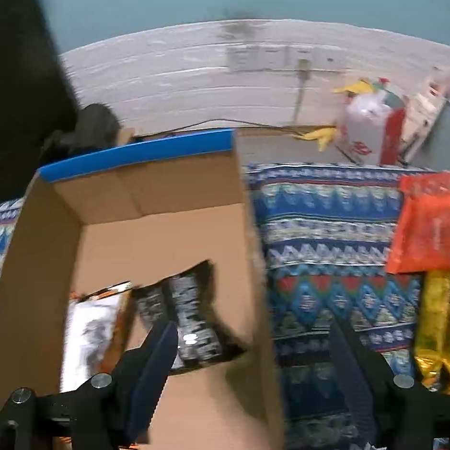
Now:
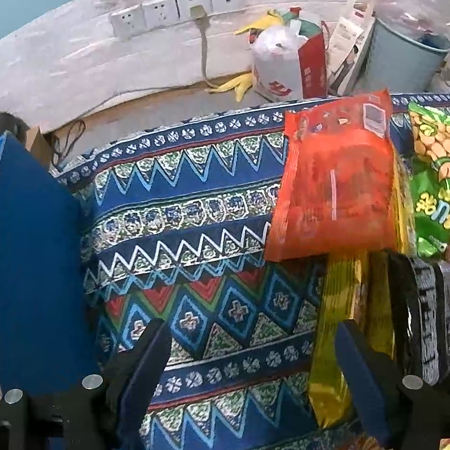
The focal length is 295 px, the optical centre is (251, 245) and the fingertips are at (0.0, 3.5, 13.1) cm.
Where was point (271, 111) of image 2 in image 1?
[391, 172]
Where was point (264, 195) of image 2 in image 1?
[385, 229]
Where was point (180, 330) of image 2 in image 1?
[334, 307]
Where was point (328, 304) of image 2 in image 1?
[428, 304]
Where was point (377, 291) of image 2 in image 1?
out of view
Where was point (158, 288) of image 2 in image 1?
[319, 275]
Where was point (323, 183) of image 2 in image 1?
[430, 226]
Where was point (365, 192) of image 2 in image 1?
out of view
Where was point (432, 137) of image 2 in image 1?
out of view
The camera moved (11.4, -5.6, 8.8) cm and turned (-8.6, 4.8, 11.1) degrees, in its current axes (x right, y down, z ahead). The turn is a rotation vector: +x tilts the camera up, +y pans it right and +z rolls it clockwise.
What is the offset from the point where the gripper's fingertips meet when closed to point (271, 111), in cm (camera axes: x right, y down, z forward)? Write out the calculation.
Match in image 1: (391, 172)
Lens distortion: too large to triangulate
Depth by eye ≈ 26.5 cm
Right of the camera ≈ 2.0 cm
Down from the camera ≈ -13.0 cm
Offset = (right, down, depth) - fingertips = (2.0, -13.0, 26.5) - (0.0, 3.5, 13.1) = (2.0, -16.5, 13.4) cm
Would closing now pinch that exact spot? no
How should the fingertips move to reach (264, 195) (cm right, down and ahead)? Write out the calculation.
Match in image 1: (385, 229)
Lens distortion: too large to triangulate
Depth by eye ≈ 25.0 cm
Right of the camera = (x - centre x) · depth / focal length = (264 - 251) · 25.0 / 295 = 1.1 cm
Down from the camera = (y - centre y) · depth / focal length = (195 - 245) · 25.0 / 295 = -4.2 cm
Offset = (right, down, depth) - fingertips = (1.1, -4.2, 25.0) - (0.0, 3.5, 13.1) = (1.1, -7.7, 11.9) cm
Would closing now pinch that exact spot? no
